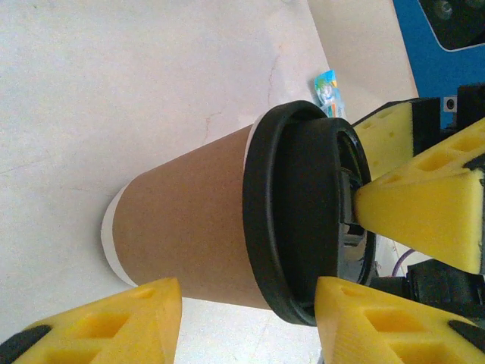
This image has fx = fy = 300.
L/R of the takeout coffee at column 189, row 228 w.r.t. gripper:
left
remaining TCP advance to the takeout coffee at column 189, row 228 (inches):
0.7
